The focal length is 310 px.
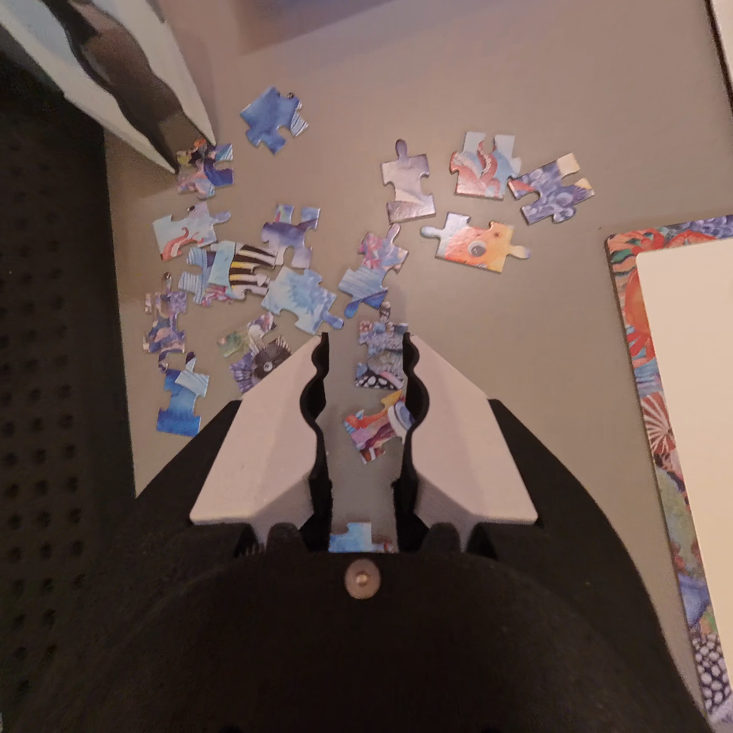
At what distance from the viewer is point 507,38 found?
22.3 centimetres

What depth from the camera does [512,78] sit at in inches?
8.69

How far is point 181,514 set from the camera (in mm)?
62

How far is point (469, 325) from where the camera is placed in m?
0.213

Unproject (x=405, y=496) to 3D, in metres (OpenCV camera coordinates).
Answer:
(0.026, 0.087, 0.206)

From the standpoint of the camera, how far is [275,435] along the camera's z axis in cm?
8.0

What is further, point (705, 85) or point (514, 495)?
point (705, 85)

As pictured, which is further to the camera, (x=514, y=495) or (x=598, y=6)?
(x=598, y=6)

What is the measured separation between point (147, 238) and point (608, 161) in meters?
0.341

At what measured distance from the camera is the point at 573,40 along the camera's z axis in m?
0.218

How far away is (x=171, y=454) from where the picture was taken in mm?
228

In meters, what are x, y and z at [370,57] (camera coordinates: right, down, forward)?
(0.003, -0.234, 0.233)

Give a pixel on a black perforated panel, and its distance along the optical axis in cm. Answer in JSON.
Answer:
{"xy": [51, 317], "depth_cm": 22.2}

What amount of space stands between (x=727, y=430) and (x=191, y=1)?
1.652 feet

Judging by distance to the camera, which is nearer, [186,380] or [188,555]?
[188,555]

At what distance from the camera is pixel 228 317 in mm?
232

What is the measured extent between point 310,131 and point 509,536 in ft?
0.930

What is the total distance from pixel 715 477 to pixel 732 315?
4.02 inches
